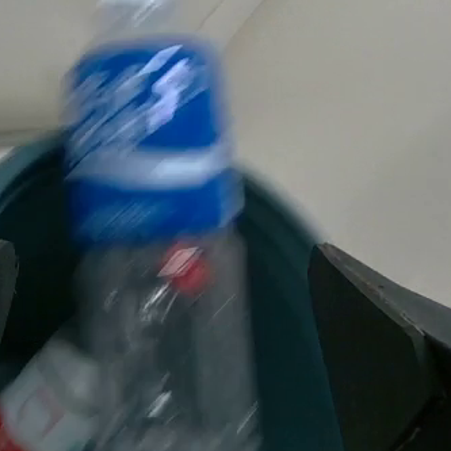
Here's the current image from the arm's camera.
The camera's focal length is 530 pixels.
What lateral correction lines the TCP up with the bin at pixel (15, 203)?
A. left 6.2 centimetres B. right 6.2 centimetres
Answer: A
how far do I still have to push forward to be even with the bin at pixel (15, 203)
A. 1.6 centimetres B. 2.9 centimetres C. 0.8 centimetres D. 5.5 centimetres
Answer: D
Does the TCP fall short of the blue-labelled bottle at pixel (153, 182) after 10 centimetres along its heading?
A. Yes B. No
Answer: B
